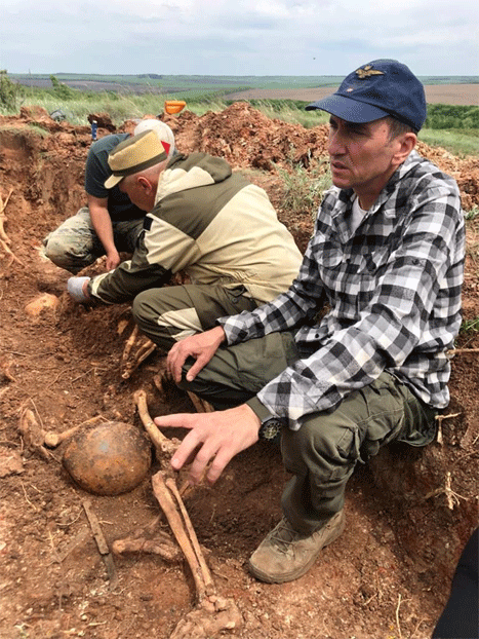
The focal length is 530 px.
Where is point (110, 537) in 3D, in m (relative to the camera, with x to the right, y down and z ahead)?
(-0.65, 1.10, 2.65)

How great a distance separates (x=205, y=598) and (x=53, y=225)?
5.37 metres

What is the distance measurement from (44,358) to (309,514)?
2.59 metres

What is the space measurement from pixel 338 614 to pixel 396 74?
2267 mm

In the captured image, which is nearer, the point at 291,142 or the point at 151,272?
the point at 151,272

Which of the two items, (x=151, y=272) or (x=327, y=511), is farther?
(x=151, y=272)

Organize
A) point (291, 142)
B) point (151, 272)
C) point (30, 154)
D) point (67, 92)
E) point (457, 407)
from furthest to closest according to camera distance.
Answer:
1. point (67, 92)
2. point (30, 154)
3. point (291, 142)
4. point (151, 272)
5. point (457, 407)

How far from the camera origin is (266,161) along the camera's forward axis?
580 cm

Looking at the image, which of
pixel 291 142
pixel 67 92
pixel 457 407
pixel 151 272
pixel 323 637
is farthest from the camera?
pixel 67 92

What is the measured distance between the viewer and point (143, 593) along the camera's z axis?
2.33 metres

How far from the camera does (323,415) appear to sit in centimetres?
198

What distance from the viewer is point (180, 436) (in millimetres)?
3439

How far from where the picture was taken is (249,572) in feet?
7.89

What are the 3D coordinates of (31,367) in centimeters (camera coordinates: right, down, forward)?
(-155, 35, 390)

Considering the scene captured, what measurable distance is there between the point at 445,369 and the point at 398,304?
0.57 meters

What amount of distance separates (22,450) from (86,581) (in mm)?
1023

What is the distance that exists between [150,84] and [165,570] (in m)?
11.9

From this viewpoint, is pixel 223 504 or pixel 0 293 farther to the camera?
pixel 0 293

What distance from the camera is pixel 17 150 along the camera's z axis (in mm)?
7145

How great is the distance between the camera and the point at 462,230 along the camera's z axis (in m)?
2.13

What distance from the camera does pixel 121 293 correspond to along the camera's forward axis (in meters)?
3.56

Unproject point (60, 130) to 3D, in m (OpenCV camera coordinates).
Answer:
(-2.56, -2.68, 7.50)

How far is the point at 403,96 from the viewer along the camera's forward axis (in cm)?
207
